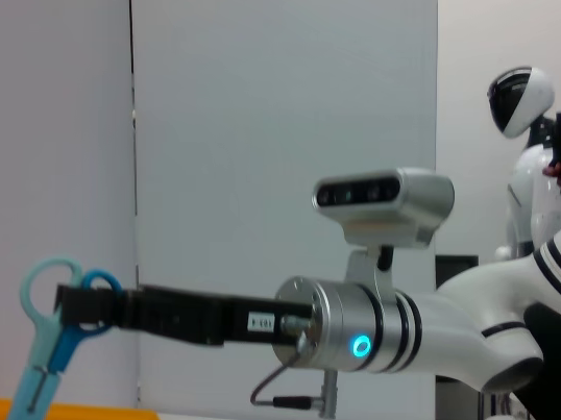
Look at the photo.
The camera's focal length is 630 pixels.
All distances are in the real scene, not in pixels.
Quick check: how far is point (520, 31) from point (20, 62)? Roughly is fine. Around 249 centimetres.
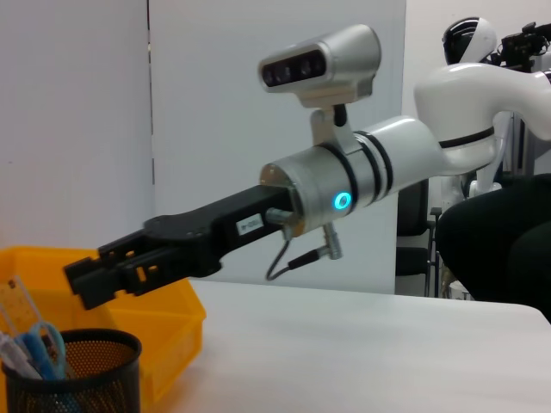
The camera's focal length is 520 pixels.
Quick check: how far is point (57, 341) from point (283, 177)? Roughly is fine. Around 19 centimetres.
